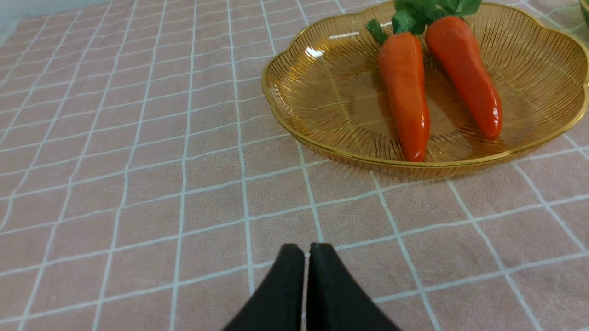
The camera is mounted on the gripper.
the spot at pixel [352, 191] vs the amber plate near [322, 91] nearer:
spot at pixel [352, 191]
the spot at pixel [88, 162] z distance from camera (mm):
368
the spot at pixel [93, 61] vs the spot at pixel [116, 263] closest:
spot at pixel [116, 263]
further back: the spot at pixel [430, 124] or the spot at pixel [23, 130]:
spot at pixel [23, 130]
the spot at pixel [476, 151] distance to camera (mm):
301
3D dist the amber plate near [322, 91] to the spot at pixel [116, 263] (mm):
224
